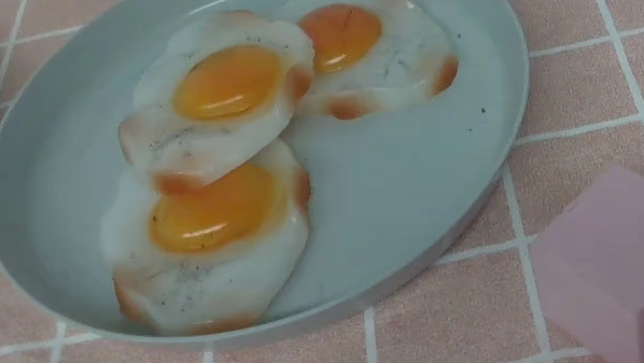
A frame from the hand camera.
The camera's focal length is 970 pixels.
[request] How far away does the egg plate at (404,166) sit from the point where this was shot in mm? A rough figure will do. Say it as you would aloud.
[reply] Three hundred nine millimetres
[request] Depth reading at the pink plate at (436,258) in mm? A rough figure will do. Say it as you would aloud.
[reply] Pink plate not found
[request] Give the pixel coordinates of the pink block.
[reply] (625,264)
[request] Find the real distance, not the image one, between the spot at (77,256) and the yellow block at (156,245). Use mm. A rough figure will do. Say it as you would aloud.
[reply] Yellow block not visible
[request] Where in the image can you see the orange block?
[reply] Not in the image
